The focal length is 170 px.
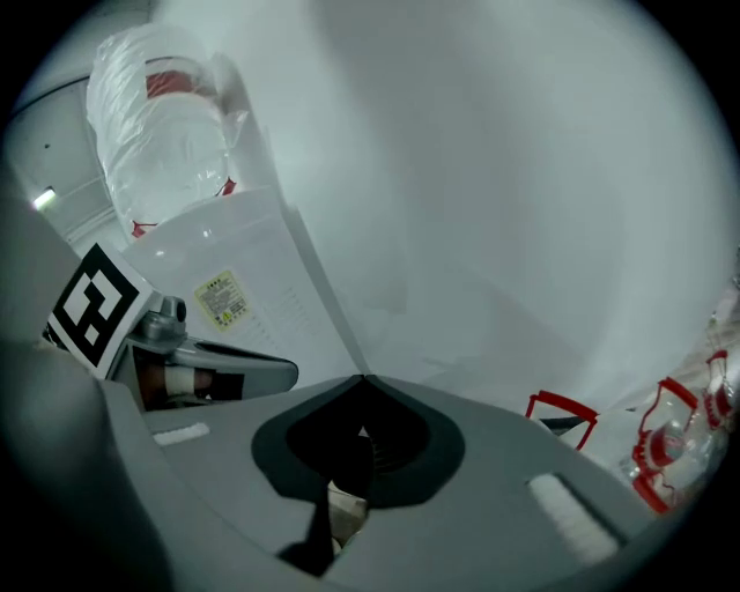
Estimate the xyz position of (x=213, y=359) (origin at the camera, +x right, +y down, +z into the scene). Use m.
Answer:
(-0.097, 0.040, 0.083)

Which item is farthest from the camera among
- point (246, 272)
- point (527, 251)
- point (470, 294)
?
point (470, 294)

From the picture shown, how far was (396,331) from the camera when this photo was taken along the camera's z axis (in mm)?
370

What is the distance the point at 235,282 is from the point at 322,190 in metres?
0.194

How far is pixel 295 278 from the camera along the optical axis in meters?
0.292

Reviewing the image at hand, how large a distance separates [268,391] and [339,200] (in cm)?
26.6

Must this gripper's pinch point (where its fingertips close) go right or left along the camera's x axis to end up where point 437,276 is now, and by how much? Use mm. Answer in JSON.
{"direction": "right", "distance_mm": 111}

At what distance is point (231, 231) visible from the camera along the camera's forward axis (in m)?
0.195

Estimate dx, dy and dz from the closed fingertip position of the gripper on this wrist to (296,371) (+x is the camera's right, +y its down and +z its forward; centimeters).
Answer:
(-5.4, 1.1, 2.6)

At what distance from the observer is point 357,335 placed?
44.4 centimetres

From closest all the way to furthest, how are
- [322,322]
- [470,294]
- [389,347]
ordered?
[470,294] < [322,322] < [389,347]

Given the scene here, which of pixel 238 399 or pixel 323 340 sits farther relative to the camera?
pixel 323 340

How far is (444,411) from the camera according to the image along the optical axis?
2.54 inches

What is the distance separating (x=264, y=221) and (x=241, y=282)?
0.326ft

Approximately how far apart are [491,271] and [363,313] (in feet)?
0.858

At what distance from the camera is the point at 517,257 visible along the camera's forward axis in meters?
0.187

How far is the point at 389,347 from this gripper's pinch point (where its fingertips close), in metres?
0.323

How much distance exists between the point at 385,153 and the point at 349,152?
5.4 centimetres

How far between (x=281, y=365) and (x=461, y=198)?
257mm

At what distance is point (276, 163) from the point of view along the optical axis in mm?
254

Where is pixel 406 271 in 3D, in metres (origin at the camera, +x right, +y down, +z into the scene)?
(0.059, -0.039, 0.277)

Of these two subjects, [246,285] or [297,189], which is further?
[297,189]

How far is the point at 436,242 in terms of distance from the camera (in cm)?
22.9

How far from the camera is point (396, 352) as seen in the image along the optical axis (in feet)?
1.361

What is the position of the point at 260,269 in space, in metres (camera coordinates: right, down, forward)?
(-0.165, -0.038, 0.238)

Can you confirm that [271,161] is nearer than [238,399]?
No

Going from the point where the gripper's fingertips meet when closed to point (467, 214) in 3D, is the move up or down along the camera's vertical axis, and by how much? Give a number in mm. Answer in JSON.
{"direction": "up", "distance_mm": 154}
